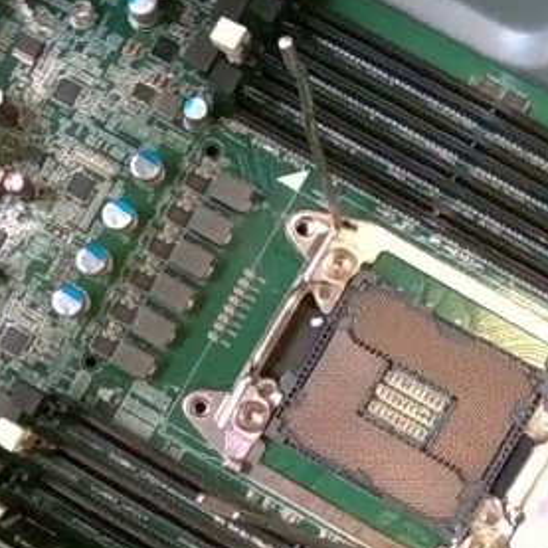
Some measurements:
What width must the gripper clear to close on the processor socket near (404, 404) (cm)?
5.9 cm.
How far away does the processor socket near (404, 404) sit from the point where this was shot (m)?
0.209 m.
